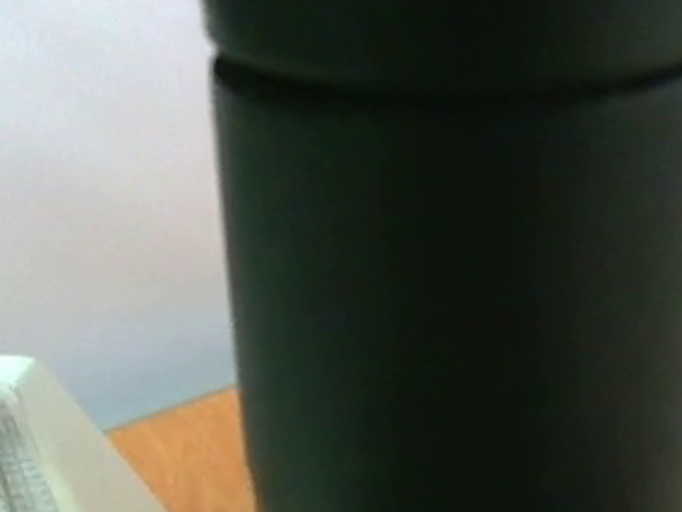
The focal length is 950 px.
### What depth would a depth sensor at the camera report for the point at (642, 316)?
roughly 4.5cm

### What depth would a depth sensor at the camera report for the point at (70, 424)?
roughly 52.6cm

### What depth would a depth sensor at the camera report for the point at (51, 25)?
roughly 72.7cm

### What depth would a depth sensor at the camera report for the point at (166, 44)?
roughly 75.9cm

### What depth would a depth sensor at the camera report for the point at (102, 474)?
roughly 54.0cm

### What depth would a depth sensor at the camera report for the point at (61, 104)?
roughly 74.9cm

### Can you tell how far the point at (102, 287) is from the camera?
roughly 81.2cm

